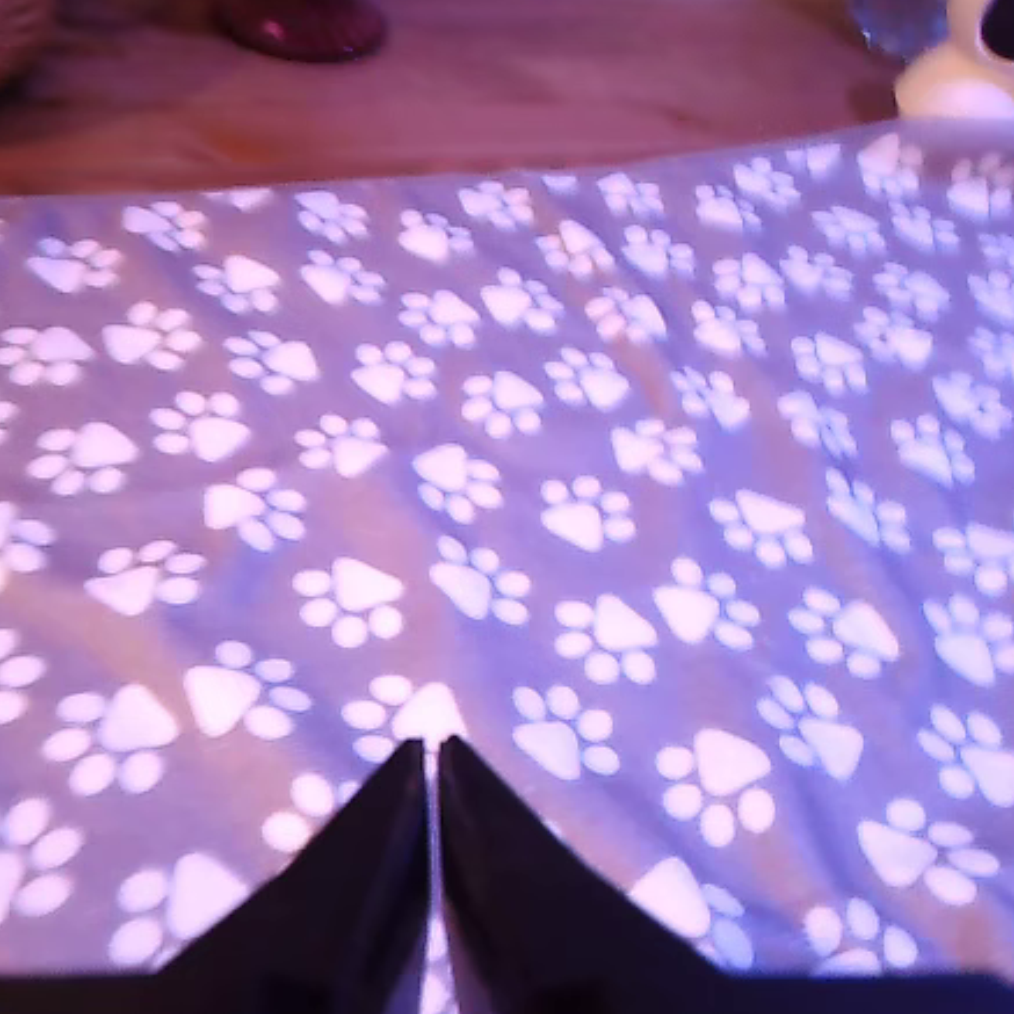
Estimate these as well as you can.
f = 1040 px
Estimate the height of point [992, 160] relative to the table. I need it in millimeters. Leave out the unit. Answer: 16
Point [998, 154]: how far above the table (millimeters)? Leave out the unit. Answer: 19
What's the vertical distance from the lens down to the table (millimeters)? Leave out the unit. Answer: 249
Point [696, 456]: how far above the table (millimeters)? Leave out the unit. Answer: 0
